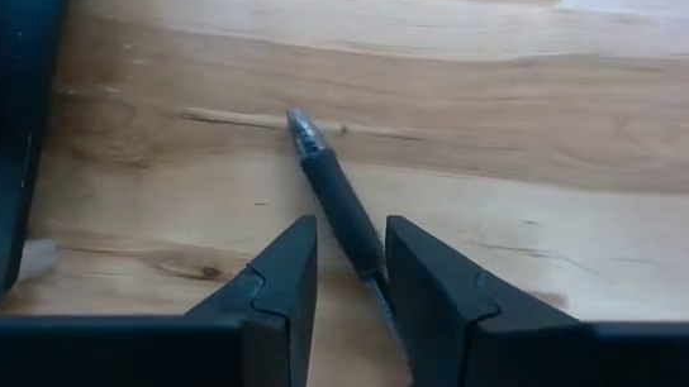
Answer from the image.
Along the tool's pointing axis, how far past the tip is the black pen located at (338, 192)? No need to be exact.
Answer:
0.01 m.
